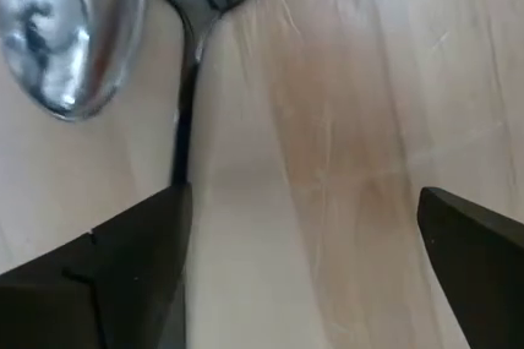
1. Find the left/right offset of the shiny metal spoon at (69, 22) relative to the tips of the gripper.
2.2 in to the left
